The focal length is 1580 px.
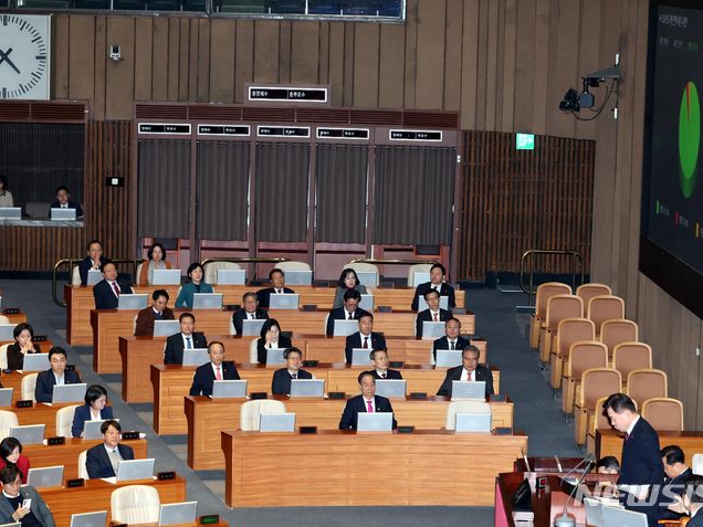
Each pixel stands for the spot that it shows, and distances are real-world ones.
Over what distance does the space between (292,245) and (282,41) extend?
2.85 meters

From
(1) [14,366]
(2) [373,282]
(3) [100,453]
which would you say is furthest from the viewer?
(2) [373,282]

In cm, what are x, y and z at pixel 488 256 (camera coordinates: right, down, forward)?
(192, -9, 2218)

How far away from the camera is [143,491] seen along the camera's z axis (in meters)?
12.1

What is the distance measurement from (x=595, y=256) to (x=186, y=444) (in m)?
6.68

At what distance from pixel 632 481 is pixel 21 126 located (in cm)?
1491

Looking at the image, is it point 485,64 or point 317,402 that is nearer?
point 317,402

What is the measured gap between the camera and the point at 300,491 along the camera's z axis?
14.2 meters

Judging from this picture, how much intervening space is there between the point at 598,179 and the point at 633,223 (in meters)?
1.97

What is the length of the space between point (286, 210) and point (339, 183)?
0.83 meters

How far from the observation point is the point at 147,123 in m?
21.8

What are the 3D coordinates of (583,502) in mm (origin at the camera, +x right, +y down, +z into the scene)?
(1452, 1497, 9900)

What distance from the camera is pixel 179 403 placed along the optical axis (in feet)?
52.2

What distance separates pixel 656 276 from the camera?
1657 cm

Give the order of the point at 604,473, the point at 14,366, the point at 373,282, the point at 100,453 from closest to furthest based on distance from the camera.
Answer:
1. the point at 604,473
2. the point at 100,453
3. the point at 14,366
4. the point at 373,282

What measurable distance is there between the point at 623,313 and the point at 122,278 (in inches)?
230

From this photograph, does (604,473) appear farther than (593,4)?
No

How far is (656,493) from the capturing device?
9997 mm

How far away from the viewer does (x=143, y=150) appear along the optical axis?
71.8 ft

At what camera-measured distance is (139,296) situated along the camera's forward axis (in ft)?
58.5

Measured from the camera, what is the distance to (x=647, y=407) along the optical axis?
14885mm

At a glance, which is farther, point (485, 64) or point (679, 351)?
point (485, 64)

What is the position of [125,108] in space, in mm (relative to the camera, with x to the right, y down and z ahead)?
(-3126, -2140, 21793)
